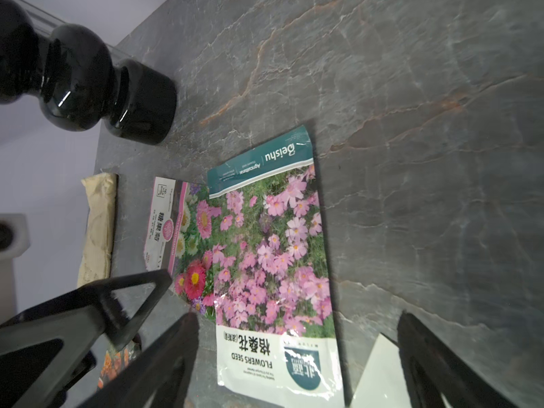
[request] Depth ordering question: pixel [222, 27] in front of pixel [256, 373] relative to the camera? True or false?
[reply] false
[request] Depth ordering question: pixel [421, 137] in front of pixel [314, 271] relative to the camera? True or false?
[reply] true
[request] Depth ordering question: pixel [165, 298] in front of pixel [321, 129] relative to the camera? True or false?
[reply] false
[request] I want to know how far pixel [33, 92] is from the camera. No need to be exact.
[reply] I'd estimate 24 centimetres.
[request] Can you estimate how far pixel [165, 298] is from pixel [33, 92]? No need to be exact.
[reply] Approximately 23 centimetres.
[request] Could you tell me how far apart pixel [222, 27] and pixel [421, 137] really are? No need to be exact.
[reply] Roughly 24 centimetres.
